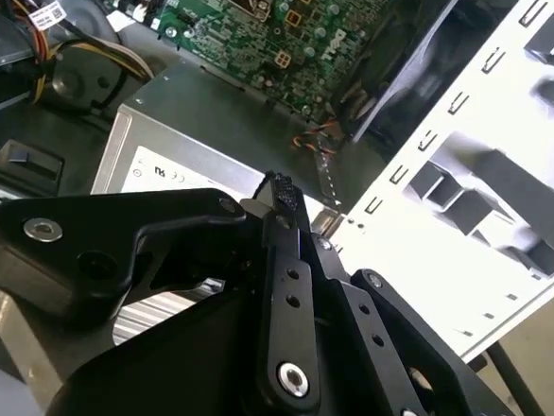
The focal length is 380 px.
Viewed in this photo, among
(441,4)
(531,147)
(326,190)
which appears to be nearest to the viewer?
(441,4)

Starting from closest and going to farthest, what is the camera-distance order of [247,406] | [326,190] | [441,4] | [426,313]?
[247,406], [441,4], [326,190], [426,313]

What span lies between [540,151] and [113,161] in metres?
0.390

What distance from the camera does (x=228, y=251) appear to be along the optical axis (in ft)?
0.359

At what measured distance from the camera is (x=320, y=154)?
299 mm

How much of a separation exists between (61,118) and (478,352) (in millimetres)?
610

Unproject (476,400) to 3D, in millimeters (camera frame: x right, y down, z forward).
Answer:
(43, 41, 80)

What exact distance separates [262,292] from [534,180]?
32.7 centimetres

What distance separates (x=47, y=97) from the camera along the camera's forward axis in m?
0.336

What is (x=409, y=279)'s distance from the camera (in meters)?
0.468

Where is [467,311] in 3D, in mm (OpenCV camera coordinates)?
(254, 138, 500)

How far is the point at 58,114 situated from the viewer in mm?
341

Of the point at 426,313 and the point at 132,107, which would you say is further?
the point at 426,313

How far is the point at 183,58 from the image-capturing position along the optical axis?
0.323 m

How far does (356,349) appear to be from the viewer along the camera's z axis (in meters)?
0.078

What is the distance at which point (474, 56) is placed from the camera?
173mm

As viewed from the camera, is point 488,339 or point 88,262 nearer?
point 88,262

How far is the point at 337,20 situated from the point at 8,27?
25.7cm

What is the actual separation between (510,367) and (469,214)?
56.70 inches

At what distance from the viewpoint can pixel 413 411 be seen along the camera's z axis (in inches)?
2.62

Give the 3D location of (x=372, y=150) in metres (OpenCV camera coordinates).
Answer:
(0.058, -0.034, 0.227)

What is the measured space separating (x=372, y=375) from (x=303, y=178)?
0.183 metres

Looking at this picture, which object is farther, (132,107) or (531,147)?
(531,147)
